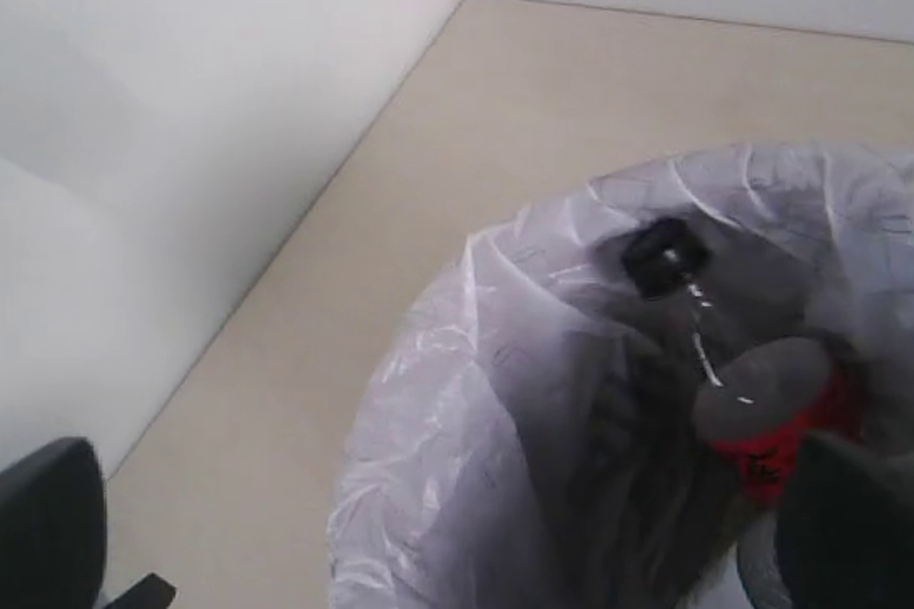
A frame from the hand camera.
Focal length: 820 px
> Tell me the along-axis distance from the gripper's tips to the red-label bottle at pixel column 774, row 439. A rough figure will do.
roughly 169 mm
> Which way is the red-label bottle at pixel column 774, row 439 from the gripper, left or right?
right
> How far is it, along the gripper's heading, from the fingertips to the wastebasket at pixel column 465, row 409? A rough figure will do.
roughly 208 mm
> Left or right of the claw is the wastebasket at pixel column 465, row 409?
right
